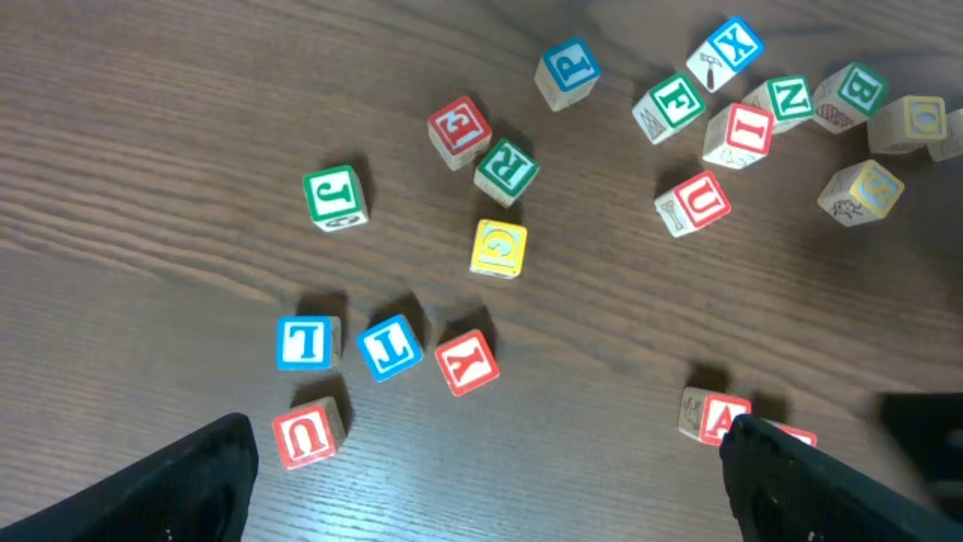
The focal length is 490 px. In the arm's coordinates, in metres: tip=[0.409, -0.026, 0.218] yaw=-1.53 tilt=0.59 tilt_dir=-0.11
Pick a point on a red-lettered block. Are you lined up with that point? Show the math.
Red-lettered block: at (467, 360)
Going straight down, the gripper lands at: (449, 369)
Offset right in the picture ≈ 0.010 m
Offset up in the picture ≈ 0.006 m
Picture right, in the arm's axes = (cos(yaw), sin(yaw)) = (cos(-1.53), sin(-1.53)) = (0.041, -0.999)
Picture up, in the arm's axes = (-sin(yaw), cos(yaw)) = (0.999, 0.041)
Move = offset right × picture right + offset up × picture up = 0.010 × (0.041, -0.999) + 0.006 × (0.999, 0.041) = (0.006, -0.010) m
Goal = tip + move = (0.409, -0.026) + (0.006, -0.010) = (0.415, -0.036) m
Length of the move = √(0.006² + (-0.010)²) = 0.012 m
Lined up (within 0.02 m)? 0.012 < 0.02, so yes
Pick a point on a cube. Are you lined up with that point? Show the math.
Cube: at (670, 106)
Going straight down, the gripper lands at: (449, 369)
Offset right in the picture ≈ 0.138 m
Offset up in the picture ≈ 0.166 m
Picture right, in the arm's axes = (cos(yaw), sin(yaw)) = (cos(-1.53), sin(-1.53)) = (0.041, -0.999)
Picture up, in the arm's axes = (-sin(yaw), cos(yaw)) = (0.999, 0.041)
Move = offset right × picture right + offset up × picture up = 0.138 × (0.041, -0.999) + 0.166 × (0.999, 0.041) = (0.171, -0.131) m
Goal = tip + move = (0.409, -0.026) + (0.171, -0.131) = (0.580, -0.157) m
Length of the move = √(0.171² + (-0.131)²) = 0.215 m
Lined up (within 0.02 m)? 0.215 ≥ 0.02, so no
